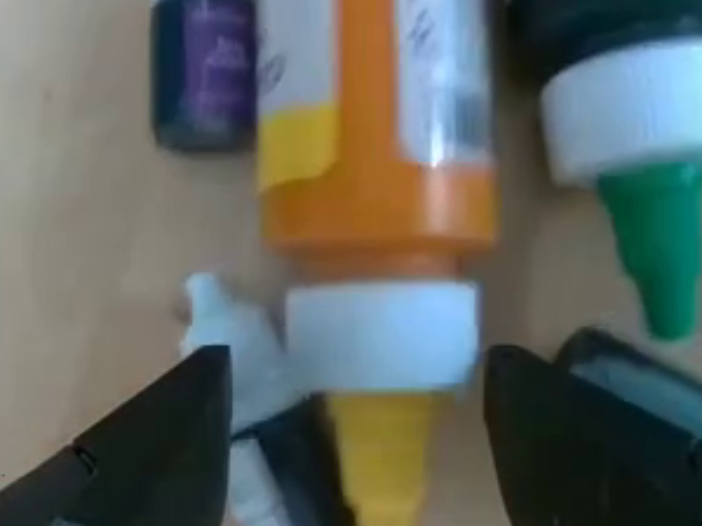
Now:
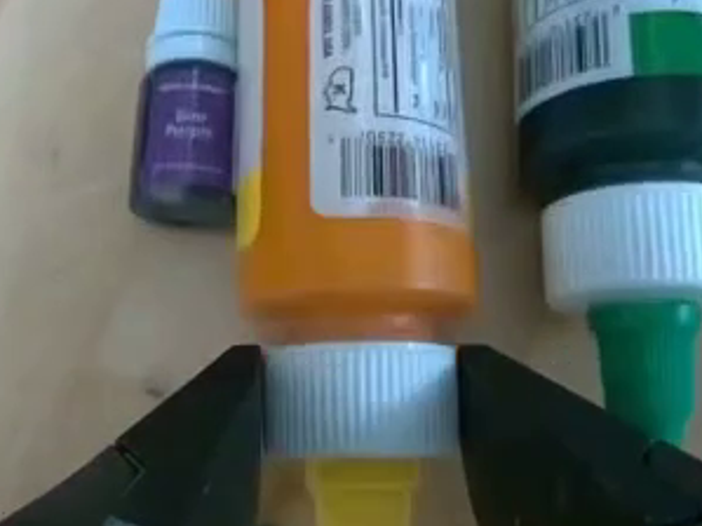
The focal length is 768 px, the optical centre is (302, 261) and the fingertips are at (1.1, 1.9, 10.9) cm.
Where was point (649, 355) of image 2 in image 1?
[657, 221]
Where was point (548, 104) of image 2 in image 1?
out of view
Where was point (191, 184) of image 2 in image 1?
[206, 113]
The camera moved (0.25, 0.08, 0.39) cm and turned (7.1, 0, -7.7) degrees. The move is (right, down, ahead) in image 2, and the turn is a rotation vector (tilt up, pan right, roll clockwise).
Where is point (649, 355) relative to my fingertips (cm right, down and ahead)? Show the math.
Match in image 1: (657, 221)
Lens distortion: small
With the camera's turn undone = (657, 221) rotated by (-7.1, 0, 7.7) degrees = (655, 364)
Shift in y = 364 − 355 = 9 px, too small to triangulate
Estimated depth ≈ 10.6 cm
Right of the camera = (x − centre x) × depth / focal length = (649 − 302) × 10.6 / 768 = 4.8 cm
Down from the camera = (y − centre y) × depth / focal length = (355 − 261) × 10.6 / 768 = 1.3 cm
From the fingertips = (right, down, depth) − fingertips = (4.8, 1.3, 10.6) − (1.1, 1.9, 10.9) = (3.7, -0.6, -0.3) cm
Between the fingers? maybe
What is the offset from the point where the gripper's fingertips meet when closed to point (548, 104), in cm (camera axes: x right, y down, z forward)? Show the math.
Match in image 1: out of view, so can't triangulate
Estimated depth ≈ 11.1 cm
Right of the camera = (x − centre x) × depth / focal length = (548 − 302) × 11.1 / 768 = 3.6 cm
Down from the camera = (y − centre y) × depth / focal length = (104 − 261) × 11.1 / 768 = -2.3 cm
From the fingertips = (right, down, depth) − fingertips = (3.6, -2.3, 11.1) − (1.1, 1.9, 10.9) = (2.5, -4.2, 0.2) cm
Between the fingers? no
